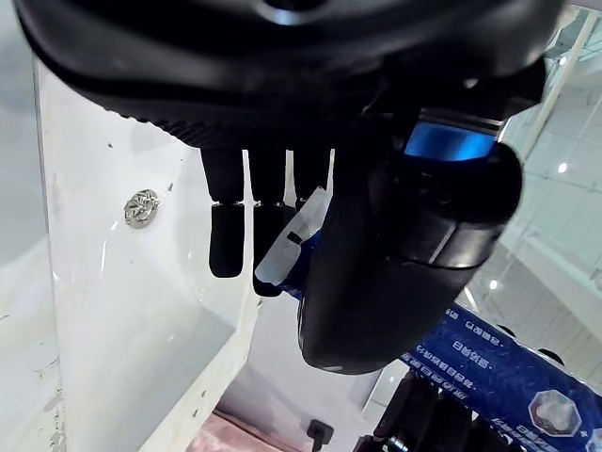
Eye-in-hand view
Distance of point x=476, y=422 from the lens?
14.5 cm.
Is point x=66, y=287 nearer to the camera than point x=378, y=327, or the other way round?
Point x=378, y=327.
Depth to point x=102, y=302, please.
37.8 cm.
Ranking point x=448, y=212 and point x=153, y=173 by distance from the camera, which comes out farther?
Point x=153, y=173.
Depth to point x=143, y=254, please.
43.1 cm.
For the log: distance between point x=143, y=254 and point x=448, y=212?
47.6 cm.
Distance from point x=153, y=173 to point x=378, y=327?
42.2 cm.
